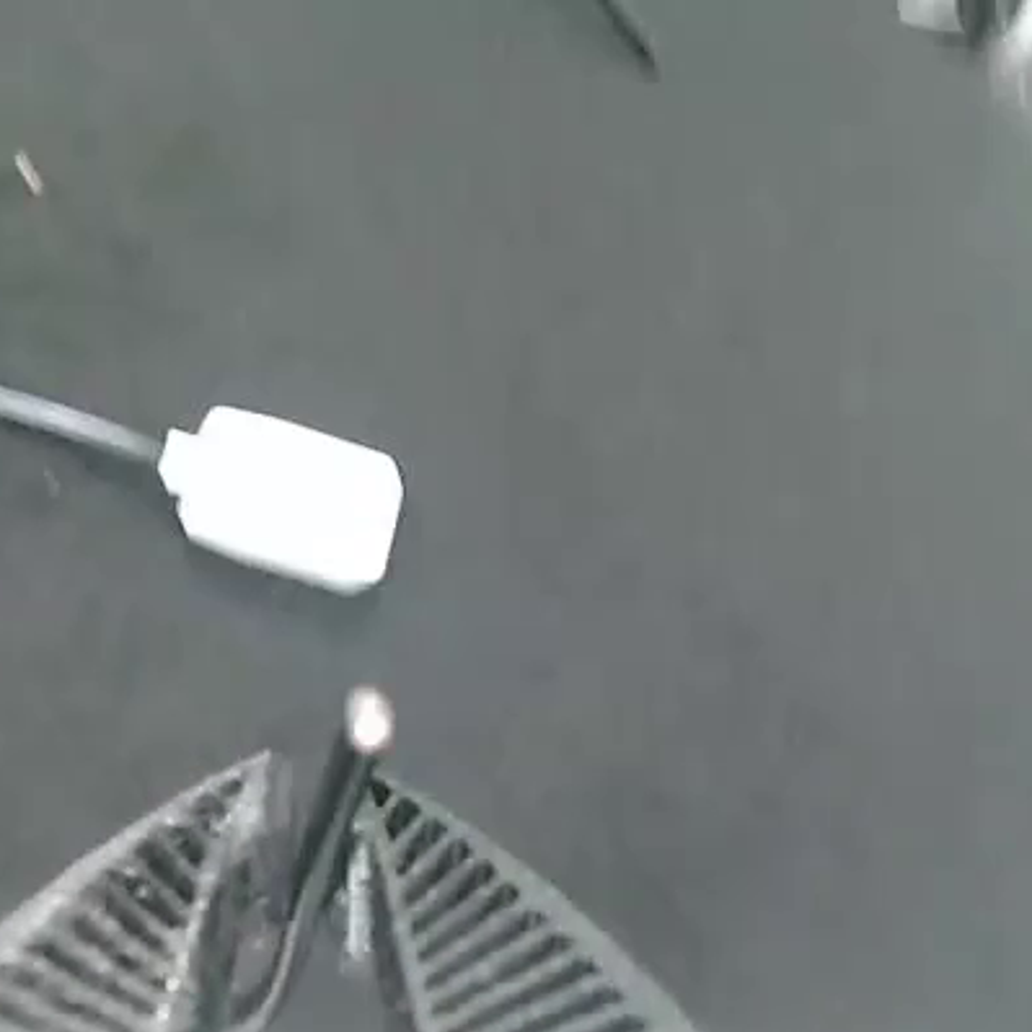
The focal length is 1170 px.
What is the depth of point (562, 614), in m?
0.324
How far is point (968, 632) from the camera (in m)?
0.383
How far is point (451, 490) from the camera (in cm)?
31.8
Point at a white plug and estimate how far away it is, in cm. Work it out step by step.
Location: (296, 503)
Edge pixels: (160, 458), (394, 533)
Apparent span = √((394 − 160)² + (533 − 458)²) = 246 px
Real span ≈ 6.3 cm
Depth = focal length × real span ÷ apparent span = 1170 × 6.3 ÷ 246 = 30.0 cm
